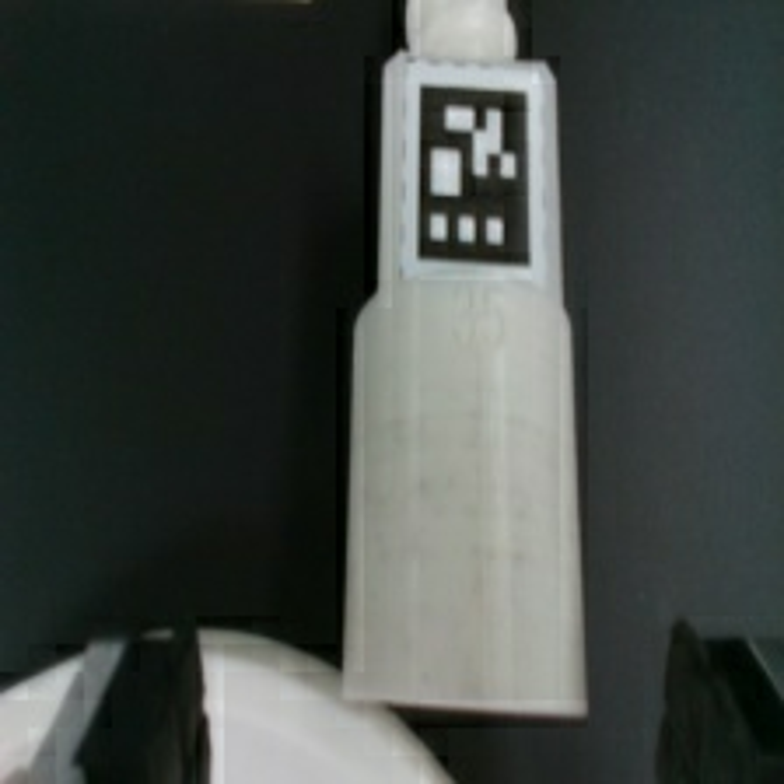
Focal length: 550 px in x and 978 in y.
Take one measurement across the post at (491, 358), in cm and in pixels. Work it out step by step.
True span ~ 3.7 cm
Edges: (355, 358), (572, 358)
Span in pixels = 572 - 355 = 217 px
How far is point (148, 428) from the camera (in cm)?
12.6
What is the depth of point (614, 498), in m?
0.128
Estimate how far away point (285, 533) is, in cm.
12.5
